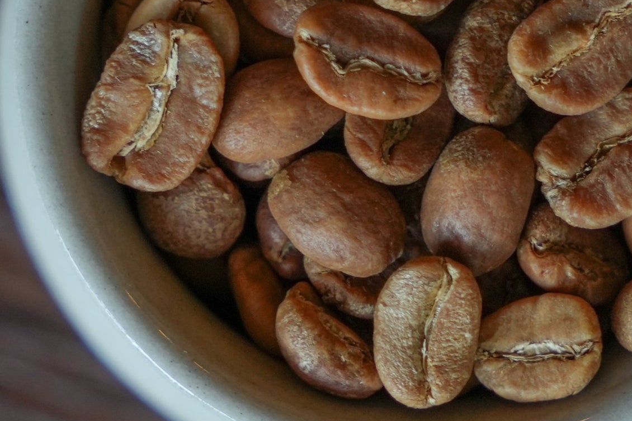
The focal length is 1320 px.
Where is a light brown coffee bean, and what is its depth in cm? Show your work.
Pixel: (155, 106)
Endpoints: (122, 181), (189, 26)
Apparent size = √((189 − 122)² + (181 − 26)²) = 169 px
Actual size ≈ 1.2 cm
Distance = focal length × actual size ÷ apparent size = 1320 × 1.2 ÷ 169 = 9.4 cm
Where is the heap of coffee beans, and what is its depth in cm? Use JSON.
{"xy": [438, 66], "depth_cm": 9.0}
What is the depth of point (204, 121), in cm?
9.1
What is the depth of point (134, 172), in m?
0.09
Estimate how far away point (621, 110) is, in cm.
9.3
